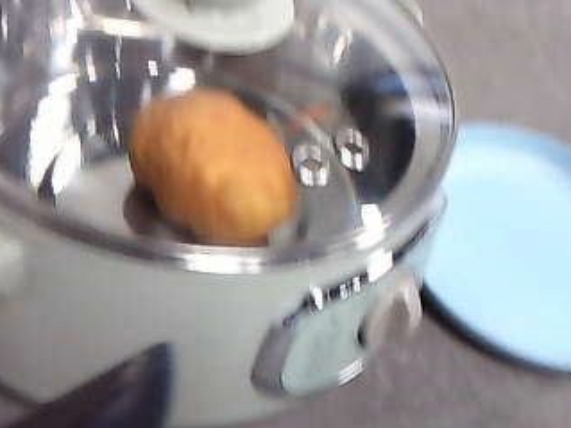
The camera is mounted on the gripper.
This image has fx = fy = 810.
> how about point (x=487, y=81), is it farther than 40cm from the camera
Yes.
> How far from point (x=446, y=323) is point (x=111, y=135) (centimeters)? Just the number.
22
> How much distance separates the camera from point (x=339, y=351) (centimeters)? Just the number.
35
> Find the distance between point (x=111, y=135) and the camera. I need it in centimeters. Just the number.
46
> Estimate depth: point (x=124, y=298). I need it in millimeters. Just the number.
307
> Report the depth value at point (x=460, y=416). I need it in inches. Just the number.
17
